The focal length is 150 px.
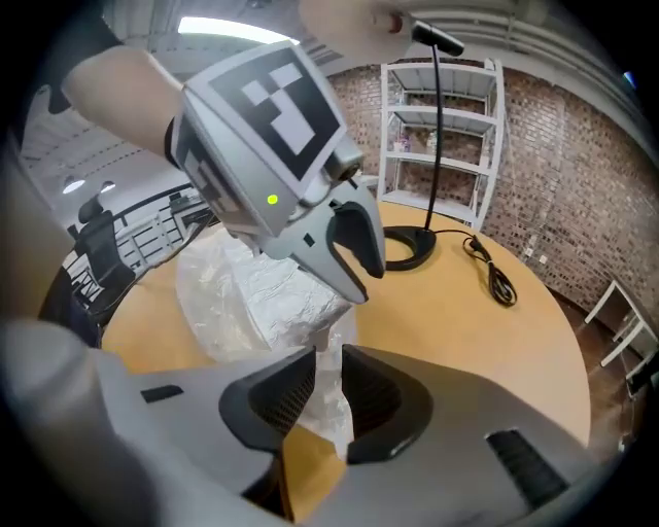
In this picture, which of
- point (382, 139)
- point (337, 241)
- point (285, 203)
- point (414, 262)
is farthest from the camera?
point (382, 139)

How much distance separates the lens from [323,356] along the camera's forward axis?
0.132 m

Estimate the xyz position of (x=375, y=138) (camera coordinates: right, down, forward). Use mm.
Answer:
(605, -1690, 1709)

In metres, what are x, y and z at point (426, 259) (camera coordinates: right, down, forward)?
(0.178, -0.009, 0.260)

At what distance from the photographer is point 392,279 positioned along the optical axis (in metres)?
0.222

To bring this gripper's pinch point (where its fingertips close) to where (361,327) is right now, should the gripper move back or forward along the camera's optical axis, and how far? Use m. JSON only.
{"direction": "forward", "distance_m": 0.053}

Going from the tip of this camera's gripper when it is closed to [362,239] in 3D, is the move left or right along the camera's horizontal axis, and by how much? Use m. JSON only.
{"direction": "right", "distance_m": 0.041}

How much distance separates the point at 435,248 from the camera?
0.967ft

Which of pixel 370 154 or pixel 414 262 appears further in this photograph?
pixel 370 154

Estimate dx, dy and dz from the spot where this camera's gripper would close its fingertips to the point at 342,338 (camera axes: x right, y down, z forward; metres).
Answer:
(0.019, 0.021, 0.042)

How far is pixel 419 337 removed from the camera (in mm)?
144

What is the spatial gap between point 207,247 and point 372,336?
40.6 centimetres

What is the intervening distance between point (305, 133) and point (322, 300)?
170 mm

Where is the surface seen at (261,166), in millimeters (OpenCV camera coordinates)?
(-32, -46, 62)

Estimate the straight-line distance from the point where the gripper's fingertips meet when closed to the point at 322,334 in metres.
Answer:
0.050

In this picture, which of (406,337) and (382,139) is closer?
(406,337)

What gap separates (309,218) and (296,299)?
0.115 meters

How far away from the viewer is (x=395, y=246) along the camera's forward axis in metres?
0.302

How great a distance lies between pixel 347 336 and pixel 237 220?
141 mm

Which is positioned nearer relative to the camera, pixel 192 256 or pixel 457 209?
pixel 192 256

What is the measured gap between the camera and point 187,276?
0.241 meters

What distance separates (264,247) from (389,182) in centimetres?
206.5

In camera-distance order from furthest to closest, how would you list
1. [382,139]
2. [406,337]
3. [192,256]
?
1. [382,139]
2. [192,256]
3. [406,337]

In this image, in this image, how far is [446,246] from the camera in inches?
11.89

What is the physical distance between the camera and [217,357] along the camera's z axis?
4.99 inches

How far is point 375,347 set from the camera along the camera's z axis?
5.50 inches

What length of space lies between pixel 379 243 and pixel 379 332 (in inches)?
3.71
